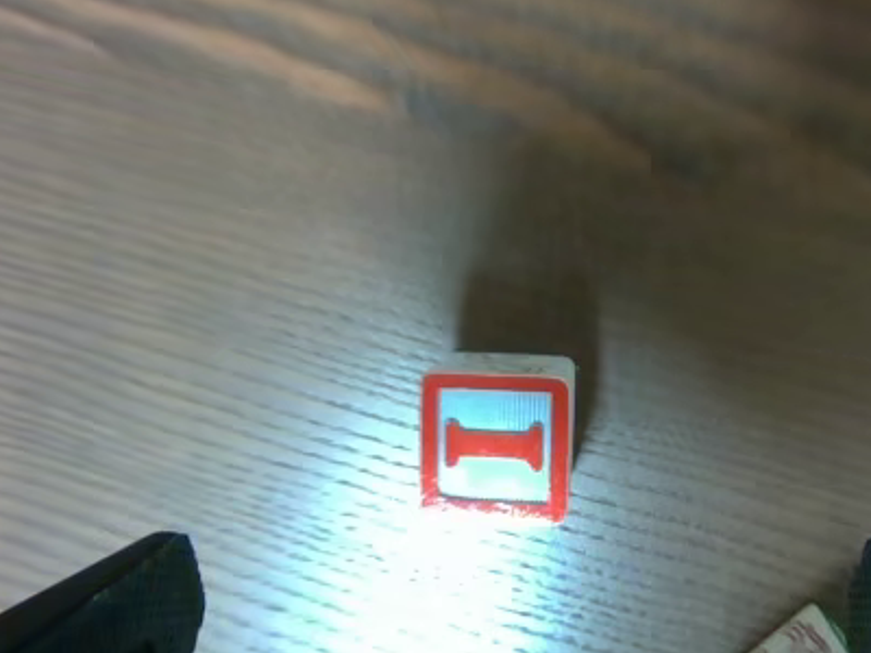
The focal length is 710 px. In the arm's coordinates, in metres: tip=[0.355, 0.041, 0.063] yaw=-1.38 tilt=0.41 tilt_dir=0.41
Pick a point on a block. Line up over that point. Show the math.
Block: at (495, 397)
Spot straight below the gripper: (532, 482)
Error right in the image ≈ -0.008 m
Error up in the image ≈ 0.017 m
Image right, in the arm's axes = (cos(yaw), sin(yaw)) = (cos(-1.38), sin(-1.38)) = (0.190, -0.982)
Image up, in the arm's axes = (-sin(yaw), cos(yaw)) = (0.982, 0.190)
Move = error right × image right + error up × image up = -0.008 × (0.190, -0.982) + 0.017 × (0.982, 0.190) = (0.015, 0.011) m
New position = tip + move = (0.355, 0.041) + (0.015, 0.011) = (0.370, 0.052) m
Length of the move = √(0.015² + 0.011²) = 0.019 m
Lined up before moving (within 0.02 m)? 0.019 < 0.02, so yes
